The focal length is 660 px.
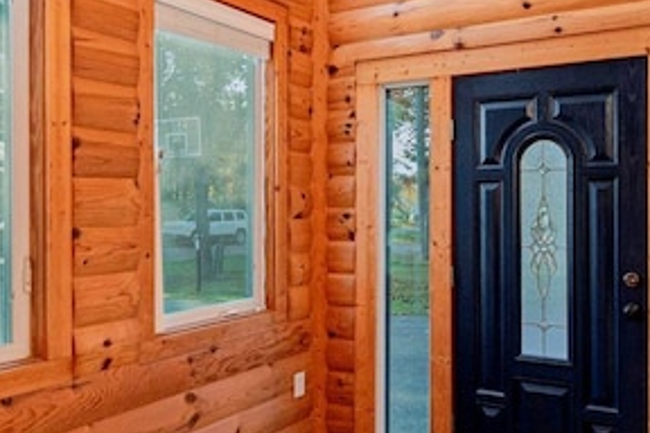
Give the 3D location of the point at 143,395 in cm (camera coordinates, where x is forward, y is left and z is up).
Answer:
(270, 71, -71)

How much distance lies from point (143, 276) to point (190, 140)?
2.19 ft

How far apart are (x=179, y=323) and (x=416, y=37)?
5.97ft

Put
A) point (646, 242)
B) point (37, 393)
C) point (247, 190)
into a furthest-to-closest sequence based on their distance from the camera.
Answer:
point (247, 190) → point (646, 242) → point (37, 393)

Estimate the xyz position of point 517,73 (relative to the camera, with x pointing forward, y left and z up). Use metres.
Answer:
(3.07, -0.93, 0.69)

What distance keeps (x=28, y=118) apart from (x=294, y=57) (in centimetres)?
151

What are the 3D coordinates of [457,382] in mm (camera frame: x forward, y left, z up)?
(3302, -677, -838)

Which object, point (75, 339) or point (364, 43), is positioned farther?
point (364, 43)

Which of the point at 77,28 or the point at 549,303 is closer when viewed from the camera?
the point at 77,28

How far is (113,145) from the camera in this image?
8.46 ft

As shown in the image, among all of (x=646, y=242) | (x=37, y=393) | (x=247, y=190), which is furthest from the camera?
(x=247, y=190)

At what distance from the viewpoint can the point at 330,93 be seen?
3.64 m

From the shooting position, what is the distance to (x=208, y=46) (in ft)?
10.1

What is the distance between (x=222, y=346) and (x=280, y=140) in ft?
3.52

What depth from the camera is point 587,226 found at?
2.92 m

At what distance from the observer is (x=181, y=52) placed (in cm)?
295

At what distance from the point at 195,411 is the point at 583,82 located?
2.27 m

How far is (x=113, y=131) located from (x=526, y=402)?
2.21m

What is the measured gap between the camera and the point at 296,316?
3549 mm

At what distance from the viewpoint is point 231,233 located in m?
3.24

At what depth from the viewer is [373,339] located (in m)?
3.53

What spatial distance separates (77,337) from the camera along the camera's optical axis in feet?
8.04

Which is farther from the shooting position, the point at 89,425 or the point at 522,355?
the point at 522,355
